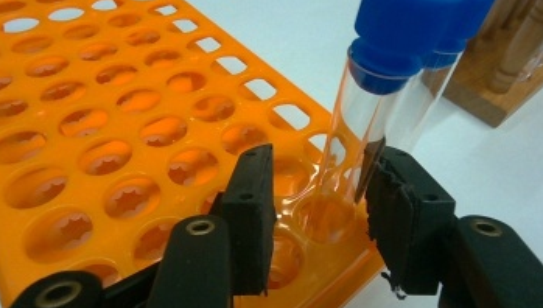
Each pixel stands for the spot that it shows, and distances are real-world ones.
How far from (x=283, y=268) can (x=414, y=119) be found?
5.7 cm

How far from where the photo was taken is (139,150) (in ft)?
0.42

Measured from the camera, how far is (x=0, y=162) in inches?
4.85

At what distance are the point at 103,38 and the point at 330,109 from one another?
13.4 cm

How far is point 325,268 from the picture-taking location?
9.8cm

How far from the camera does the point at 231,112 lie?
0.474ft

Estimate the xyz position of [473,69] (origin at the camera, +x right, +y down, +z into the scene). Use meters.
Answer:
(0.143, -0.060, 0.231)

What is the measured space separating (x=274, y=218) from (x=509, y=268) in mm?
54

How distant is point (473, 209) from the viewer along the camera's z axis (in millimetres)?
171

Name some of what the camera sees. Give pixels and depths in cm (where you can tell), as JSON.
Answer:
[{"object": "orange rack", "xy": [78, 131], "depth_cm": 13.7}, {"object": "clear blue-capped tube", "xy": [361, 122]}]

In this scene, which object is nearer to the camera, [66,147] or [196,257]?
[196,257]

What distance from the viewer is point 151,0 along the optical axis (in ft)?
0.68

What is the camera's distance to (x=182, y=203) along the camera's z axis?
11.3cm

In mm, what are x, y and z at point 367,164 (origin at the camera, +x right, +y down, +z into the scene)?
(22, 2, 77)

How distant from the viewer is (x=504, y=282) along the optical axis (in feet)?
0.17

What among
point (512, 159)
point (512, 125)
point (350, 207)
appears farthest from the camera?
point (512, 125)

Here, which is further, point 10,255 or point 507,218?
point 507,218

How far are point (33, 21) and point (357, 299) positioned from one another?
222 mm
